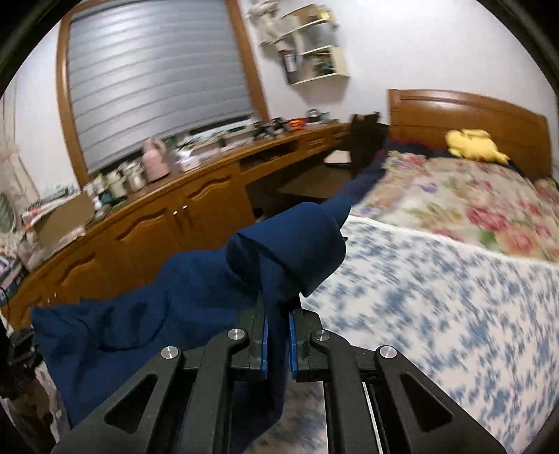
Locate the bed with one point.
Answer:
(437, 307)

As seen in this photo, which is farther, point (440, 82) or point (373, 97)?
point (373, 97)

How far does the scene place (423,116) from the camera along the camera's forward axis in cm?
127.1

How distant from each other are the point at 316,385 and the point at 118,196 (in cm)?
113.4

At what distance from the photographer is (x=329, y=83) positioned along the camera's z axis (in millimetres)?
1770

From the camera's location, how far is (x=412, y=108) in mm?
1318

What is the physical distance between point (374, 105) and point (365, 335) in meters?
1.91

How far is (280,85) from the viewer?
176.3 centimetres

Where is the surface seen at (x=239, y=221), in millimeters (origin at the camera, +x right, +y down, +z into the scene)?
(-210, -44, 1186)

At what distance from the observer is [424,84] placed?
1.17 metres

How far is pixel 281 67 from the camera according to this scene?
1.69m

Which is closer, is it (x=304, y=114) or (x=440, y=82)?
(x=440, y=82)

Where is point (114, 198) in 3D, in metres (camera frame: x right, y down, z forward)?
(-0.821, -0.158, 0.880)

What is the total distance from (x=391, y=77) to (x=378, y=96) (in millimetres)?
230

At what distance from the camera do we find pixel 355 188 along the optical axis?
95.8 centimetres

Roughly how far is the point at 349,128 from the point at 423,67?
100.0 centimetres

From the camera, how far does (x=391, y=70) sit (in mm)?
1306
